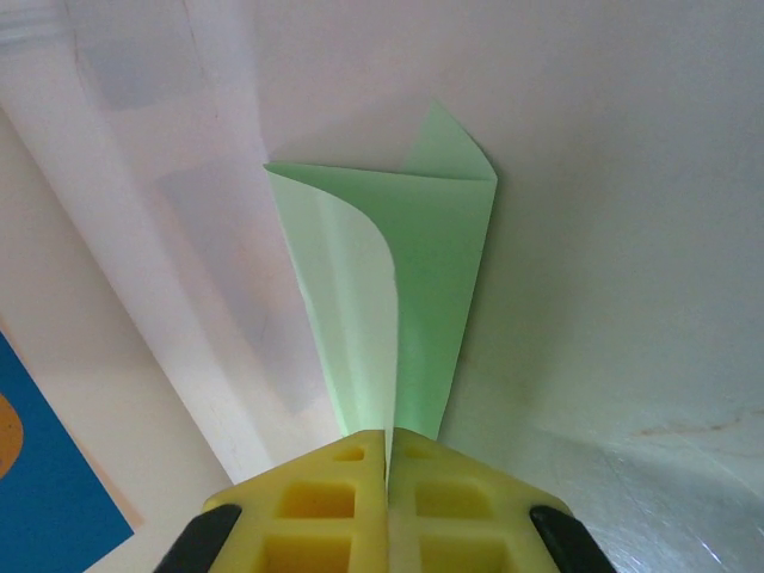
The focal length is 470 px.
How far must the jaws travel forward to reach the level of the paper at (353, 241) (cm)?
3.8 cm

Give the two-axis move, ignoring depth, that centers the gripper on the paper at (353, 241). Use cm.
0.8 cm to the left, 3.1 cm up

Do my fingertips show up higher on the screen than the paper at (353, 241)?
no

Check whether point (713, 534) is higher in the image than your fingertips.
no

